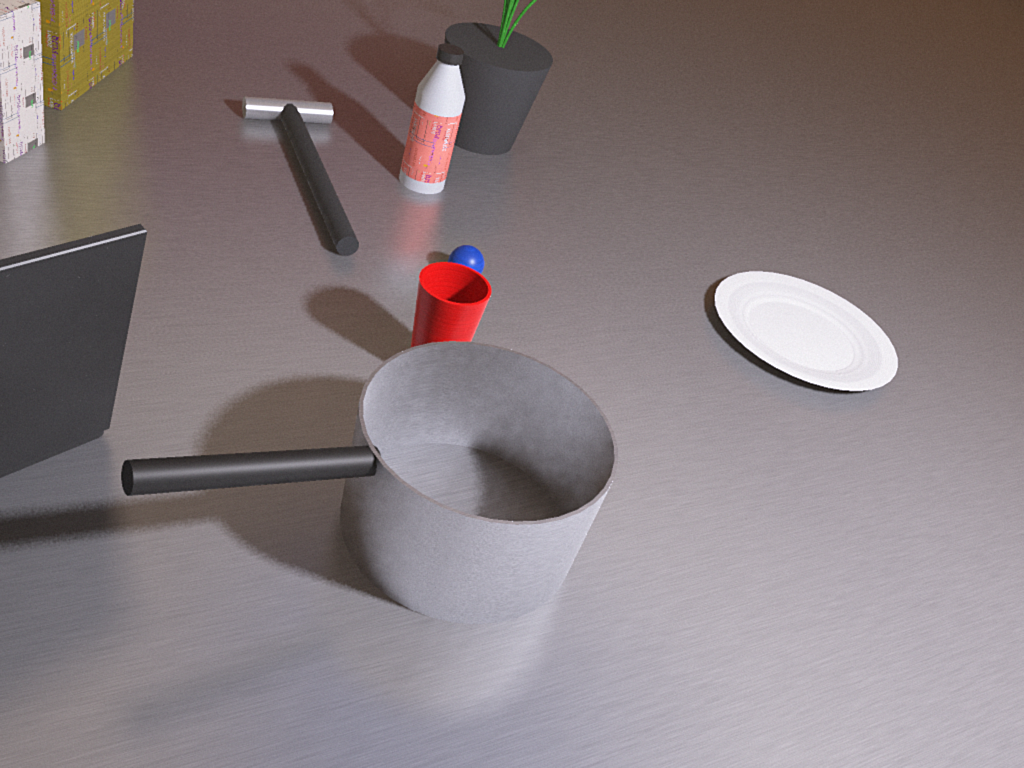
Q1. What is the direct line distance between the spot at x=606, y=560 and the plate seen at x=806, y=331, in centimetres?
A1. 50.6cm

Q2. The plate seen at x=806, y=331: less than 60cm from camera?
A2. no

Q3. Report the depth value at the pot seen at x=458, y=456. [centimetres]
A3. 88.4cm

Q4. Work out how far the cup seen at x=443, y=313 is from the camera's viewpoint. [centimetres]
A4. 89.2cm

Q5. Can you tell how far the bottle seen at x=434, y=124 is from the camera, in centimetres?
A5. 117.8cm

